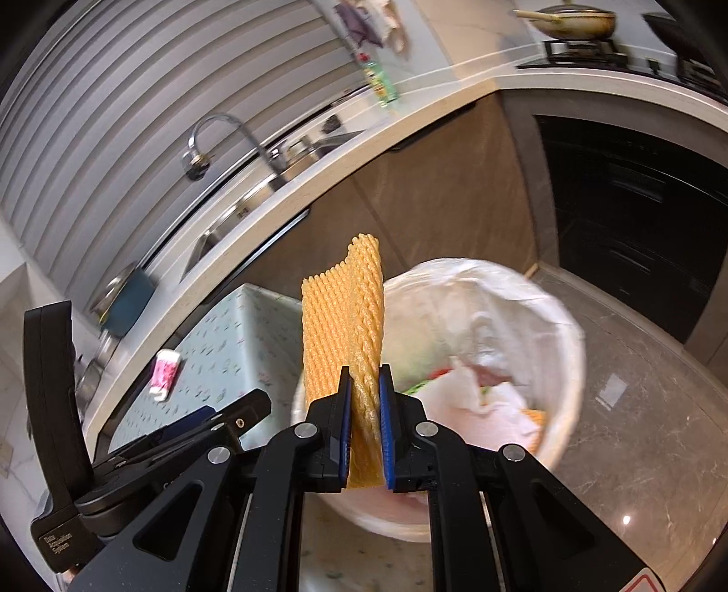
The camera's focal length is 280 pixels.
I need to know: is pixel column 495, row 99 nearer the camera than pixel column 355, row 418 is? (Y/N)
N.
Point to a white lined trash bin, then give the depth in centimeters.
column 564, row 337, 16.5cm
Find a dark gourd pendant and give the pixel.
Not visible.
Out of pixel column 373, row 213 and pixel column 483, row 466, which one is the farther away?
Pixel column 373, row 213.
